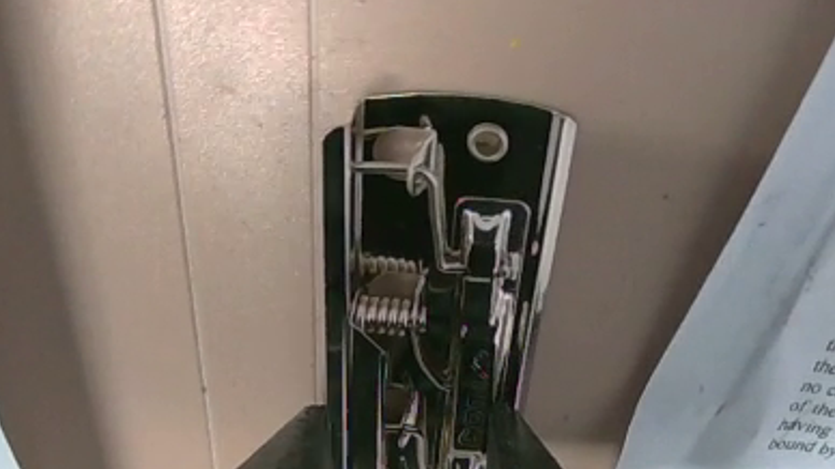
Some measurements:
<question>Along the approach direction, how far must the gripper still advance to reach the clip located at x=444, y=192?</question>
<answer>11 mm</answer>
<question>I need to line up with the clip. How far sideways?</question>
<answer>6 mm right</answer>
